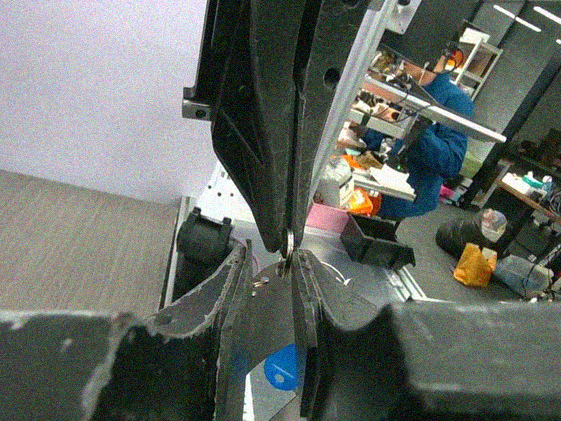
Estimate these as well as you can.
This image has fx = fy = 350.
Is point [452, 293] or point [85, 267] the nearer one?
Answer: Point [85, 267]
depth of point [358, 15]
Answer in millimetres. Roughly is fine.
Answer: 143 mm
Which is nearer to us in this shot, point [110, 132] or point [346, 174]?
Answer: Point [110, 132]
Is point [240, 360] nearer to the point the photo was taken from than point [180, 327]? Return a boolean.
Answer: False
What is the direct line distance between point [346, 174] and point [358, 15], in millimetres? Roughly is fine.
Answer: 760 mm
